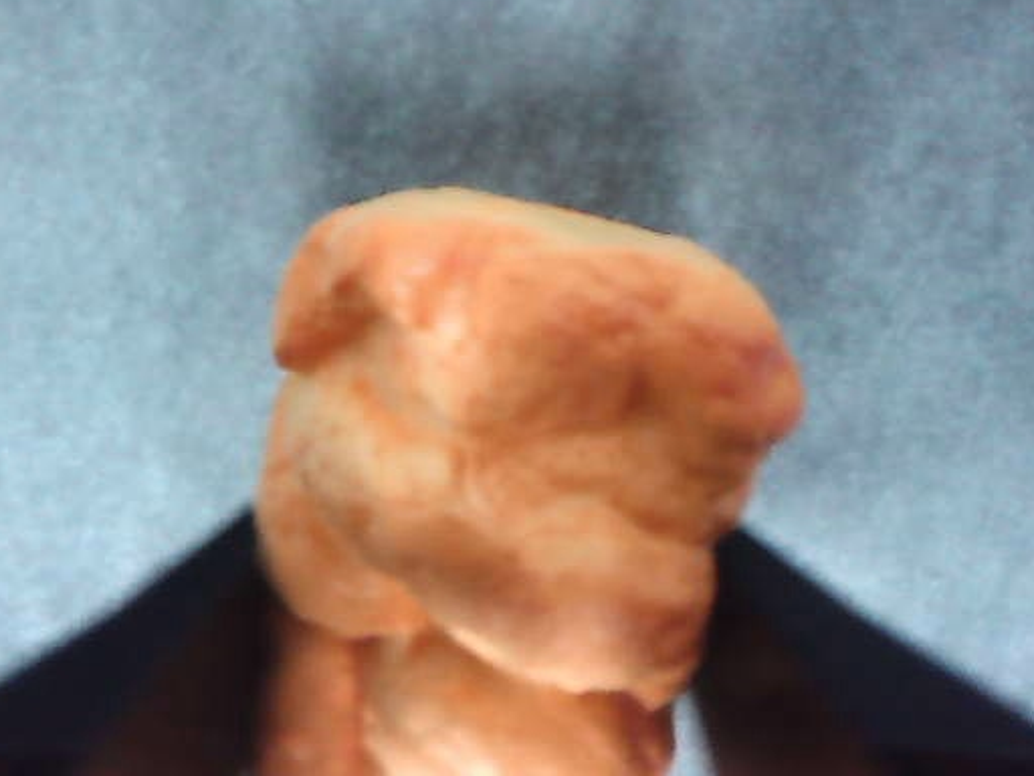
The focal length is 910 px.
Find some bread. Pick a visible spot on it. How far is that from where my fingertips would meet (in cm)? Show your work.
Where the fingertips would meet: at (484, 507), depth ≈ 12.3 cm
Bread: at (511, 453), depth ≈ 7.6 cm
Forward = object depth − fingertip depth = 7.6 − 12.3 = -4.7 cm
Right of the fingertips ≈ 0.2 cm
Down from the fingertips ≈ -1.6 cm
Distance = √(forward² + right² + down²) = √((-4.7)² + 0.2² + (-1.6)²) = 5.0 cm
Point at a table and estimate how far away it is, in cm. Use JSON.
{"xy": [17, 211], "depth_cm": 13.5}
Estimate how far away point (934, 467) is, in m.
0.128
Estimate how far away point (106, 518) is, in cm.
14.7
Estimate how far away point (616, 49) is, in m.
0.118
